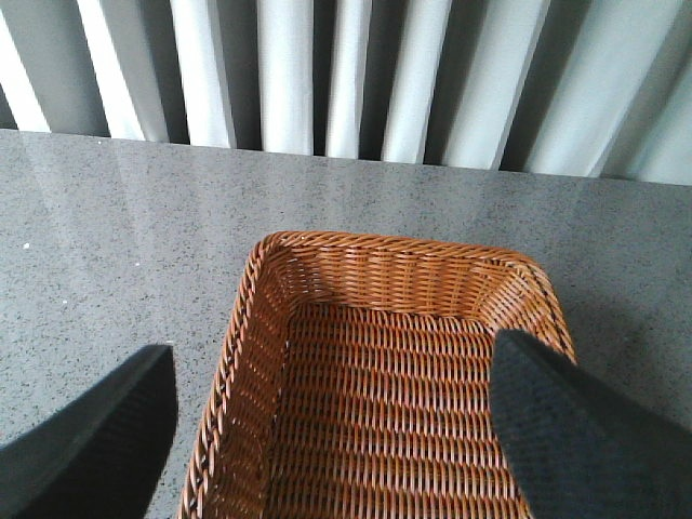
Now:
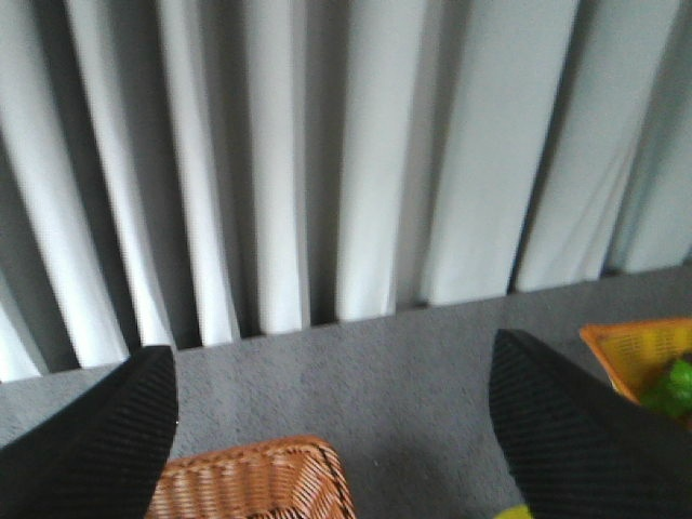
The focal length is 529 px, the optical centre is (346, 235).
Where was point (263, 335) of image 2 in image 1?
[447, 167]
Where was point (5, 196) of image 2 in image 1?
out of view
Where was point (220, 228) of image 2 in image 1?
[448, 20]
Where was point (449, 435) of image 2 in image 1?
[656, 307]
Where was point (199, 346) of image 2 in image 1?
[379, 163]
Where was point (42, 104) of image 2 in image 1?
out of view
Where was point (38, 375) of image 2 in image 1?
[227, 148]
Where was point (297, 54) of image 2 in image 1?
out of view
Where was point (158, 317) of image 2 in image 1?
[353, 115]
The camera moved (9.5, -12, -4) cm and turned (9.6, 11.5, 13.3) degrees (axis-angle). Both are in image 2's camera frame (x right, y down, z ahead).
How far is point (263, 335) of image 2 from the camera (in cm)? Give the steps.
In image 1: (447, 167)
Lens distortion: small
With the camera's turn undone = (447, 167) rotated by (-9.6, -11.5, -13.3) degrees = (332, 247)
Parallax in y = 247 - 335 = -88 px
Pixels from centre = 247 - 235 = 12 px
Depth = (focal length * move down - pixels from centre * move ahead) / parallax = (529 * (-12) - 12 * (-4)) / (-88) = (-6348 - (-48)) / (-88) = -6300 / (-88) = 71.6 cm
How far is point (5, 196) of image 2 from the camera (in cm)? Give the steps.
In image 1: out of view, so can't triangulate
Depth ≈ 56.1 cm
